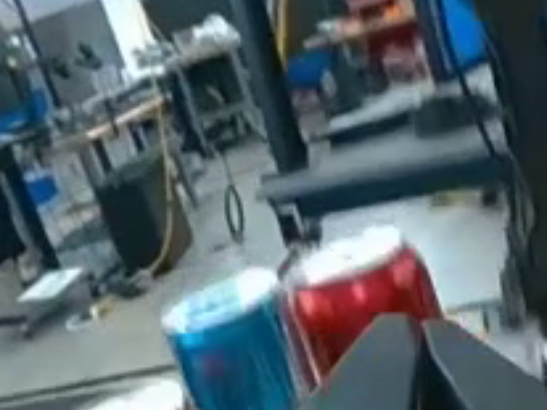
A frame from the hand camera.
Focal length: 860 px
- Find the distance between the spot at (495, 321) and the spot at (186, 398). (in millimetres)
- 580 millimetres.
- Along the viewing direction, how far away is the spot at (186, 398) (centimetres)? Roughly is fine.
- 31 centimetres.
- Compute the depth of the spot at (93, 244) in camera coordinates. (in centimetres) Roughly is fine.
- 494 centimetres.
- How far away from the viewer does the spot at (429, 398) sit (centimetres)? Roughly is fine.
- 9 centimetres.
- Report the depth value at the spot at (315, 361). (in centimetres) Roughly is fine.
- 39 centimetres.
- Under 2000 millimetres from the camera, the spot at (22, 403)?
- No.
